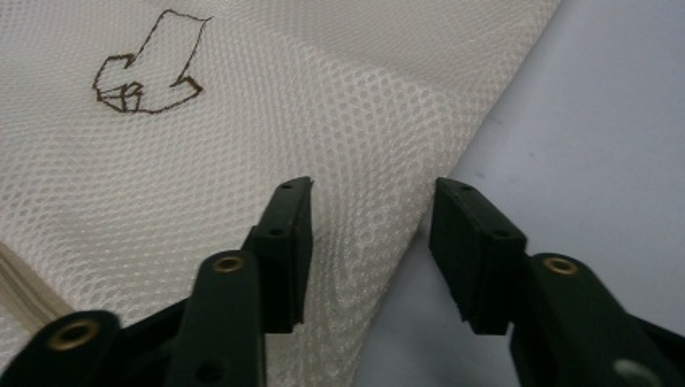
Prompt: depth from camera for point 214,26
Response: 17.6 cm

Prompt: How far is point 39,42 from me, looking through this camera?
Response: 19.3 cm

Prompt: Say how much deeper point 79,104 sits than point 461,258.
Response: 8.5 cm

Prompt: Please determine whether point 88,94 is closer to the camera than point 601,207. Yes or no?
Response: no

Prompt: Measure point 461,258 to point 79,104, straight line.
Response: 18.4 cm

